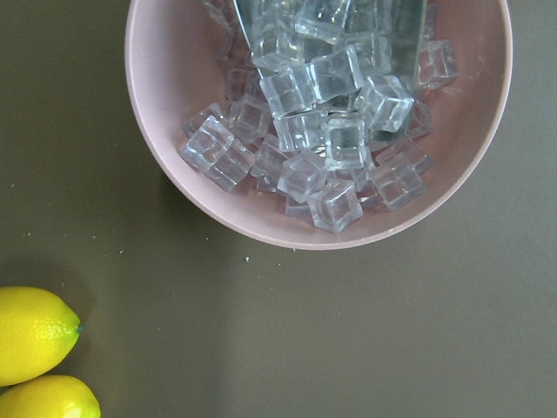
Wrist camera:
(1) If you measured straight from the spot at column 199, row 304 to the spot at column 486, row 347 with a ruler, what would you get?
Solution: Approximately 23.3 cm
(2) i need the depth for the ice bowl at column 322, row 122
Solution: Approximately 22.2 cm
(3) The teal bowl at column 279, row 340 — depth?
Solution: This image doesn't seem to have a teal bowl in it.
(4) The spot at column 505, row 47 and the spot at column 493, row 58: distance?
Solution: Approximately 1.1 cm
